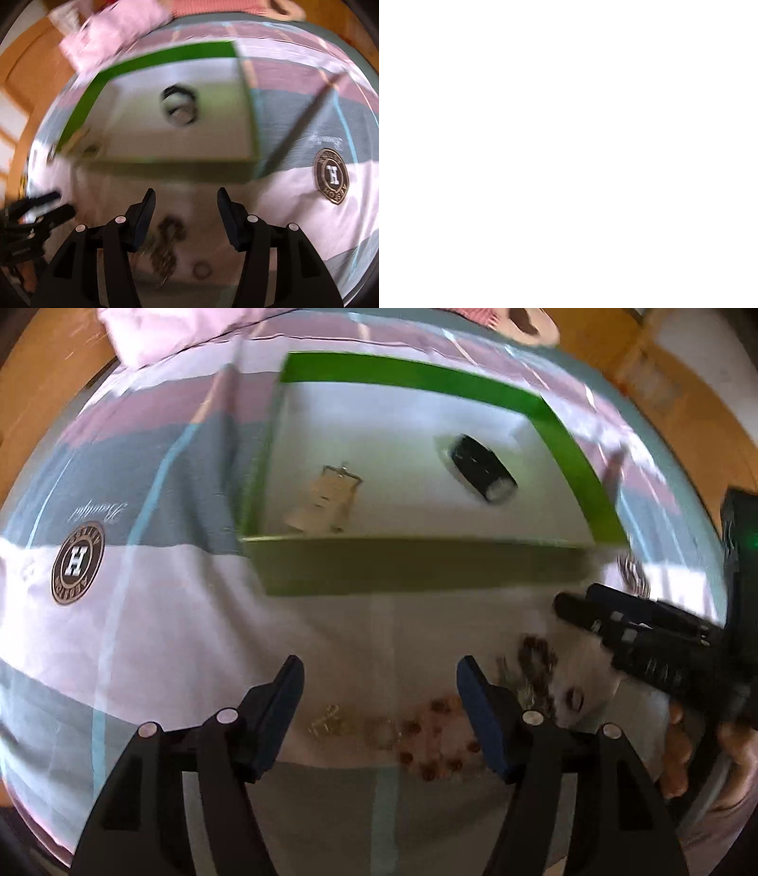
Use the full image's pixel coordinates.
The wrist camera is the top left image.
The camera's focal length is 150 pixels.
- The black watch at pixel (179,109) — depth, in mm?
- 185 millimetres
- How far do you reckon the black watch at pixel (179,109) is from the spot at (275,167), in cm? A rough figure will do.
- 14 centimetres
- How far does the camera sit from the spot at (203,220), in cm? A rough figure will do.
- 15 centimetres
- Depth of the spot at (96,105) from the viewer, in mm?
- 248 millimetres
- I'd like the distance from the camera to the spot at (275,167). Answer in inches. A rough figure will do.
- 6 inches
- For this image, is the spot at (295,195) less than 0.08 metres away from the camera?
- nope
